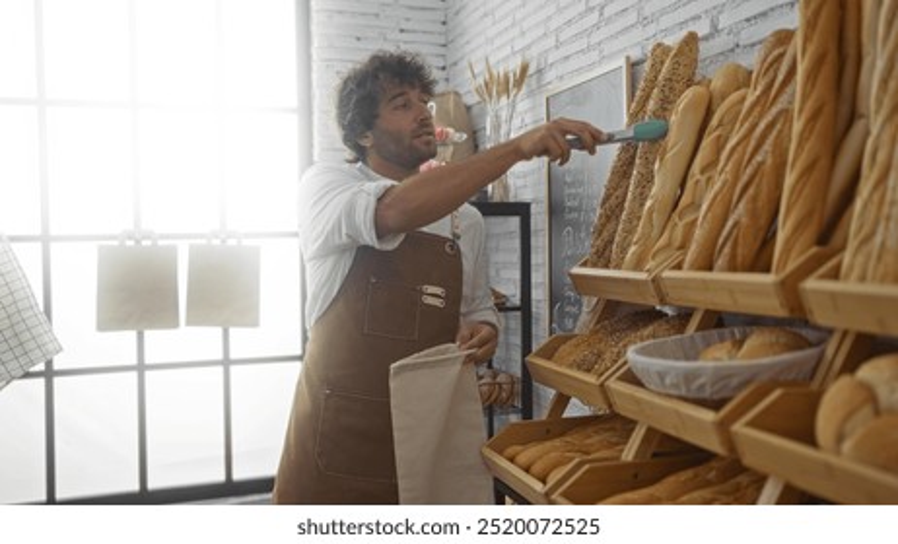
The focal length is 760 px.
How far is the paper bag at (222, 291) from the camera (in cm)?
291.4
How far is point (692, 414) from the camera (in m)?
0.918
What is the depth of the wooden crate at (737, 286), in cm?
87.7
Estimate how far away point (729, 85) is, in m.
1.167
